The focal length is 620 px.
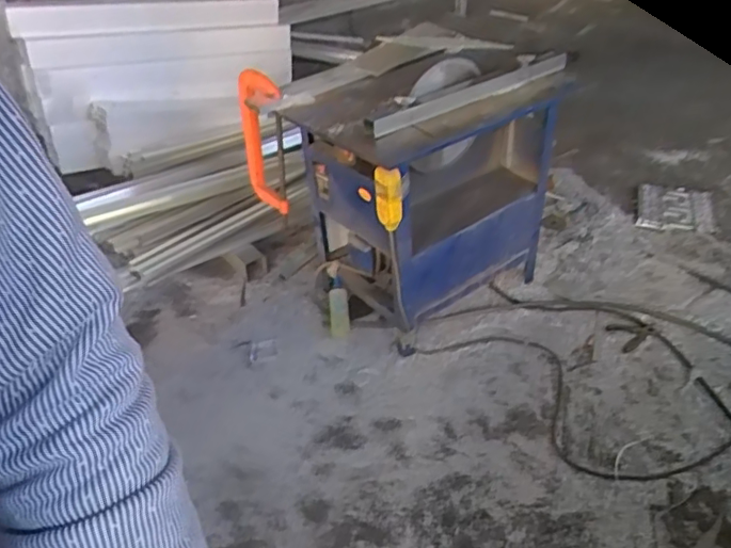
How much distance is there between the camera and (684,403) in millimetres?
1455

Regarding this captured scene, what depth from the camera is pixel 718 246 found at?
1.825 metres

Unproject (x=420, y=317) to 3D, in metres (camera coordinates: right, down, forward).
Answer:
(0.144, 0.112, 1.595)

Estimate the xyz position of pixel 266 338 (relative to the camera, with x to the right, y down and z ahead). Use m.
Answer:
(-0.274, 0.178, 1.696)

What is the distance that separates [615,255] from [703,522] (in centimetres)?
81.1

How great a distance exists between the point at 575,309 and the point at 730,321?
392mm

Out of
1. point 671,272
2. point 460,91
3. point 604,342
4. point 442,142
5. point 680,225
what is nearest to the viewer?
point 442,142

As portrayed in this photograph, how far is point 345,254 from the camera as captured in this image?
165.7 centimetres

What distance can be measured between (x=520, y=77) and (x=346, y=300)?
71.8 cm

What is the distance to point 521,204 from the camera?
1.579m

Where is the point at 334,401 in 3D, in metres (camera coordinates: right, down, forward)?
(-0.076, 0.313, 1.509)

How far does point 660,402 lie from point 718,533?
0.338 meters

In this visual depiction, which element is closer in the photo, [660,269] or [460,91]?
[460,91]

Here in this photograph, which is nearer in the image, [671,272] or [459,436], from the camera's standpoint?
[459,436]

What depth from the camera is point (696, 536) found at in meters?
1.186

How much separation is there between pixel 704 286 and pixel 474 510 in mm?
963

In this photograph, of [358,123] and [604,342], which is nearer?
[358,123]

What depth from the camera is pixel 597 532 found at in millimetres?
1225

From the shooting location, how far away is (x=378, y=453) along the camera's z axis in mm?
1387

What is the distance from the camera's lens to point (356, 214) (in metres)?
1.497

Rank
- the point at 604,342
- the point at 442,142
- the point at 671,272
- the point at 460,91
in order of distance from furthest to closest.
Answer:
the point at 671,272, the point at 604,342, the point at 460,91, the point at 442,142

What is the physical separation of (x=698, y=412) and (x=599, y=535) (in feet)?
1.411

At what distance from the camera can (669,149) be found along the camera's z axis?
224.3 cm
